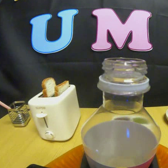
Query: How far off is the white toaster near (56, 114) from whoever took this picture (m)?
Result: approximately 0.350 m
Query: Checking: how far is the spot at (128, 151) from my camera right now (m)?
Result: approximately 0.068 m
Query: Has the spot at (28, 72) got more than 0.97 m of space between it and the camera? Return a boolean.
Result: false
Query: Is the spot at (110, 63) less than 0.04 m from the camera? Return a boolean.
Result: false
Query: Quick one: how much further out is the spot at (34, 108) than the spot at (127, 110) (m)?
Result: approximately 0.270 m
